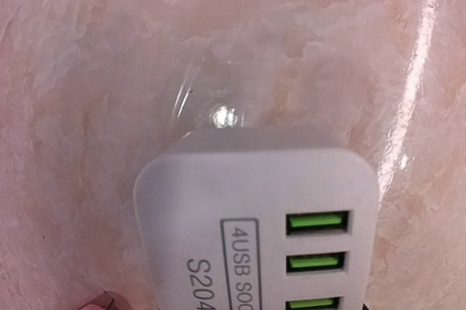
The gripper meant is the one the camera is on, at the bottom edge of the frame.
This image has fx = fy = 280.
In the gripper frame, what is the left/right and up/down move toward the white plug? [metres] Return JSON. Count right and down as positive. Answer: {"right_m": -0.001, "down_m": -0.053}
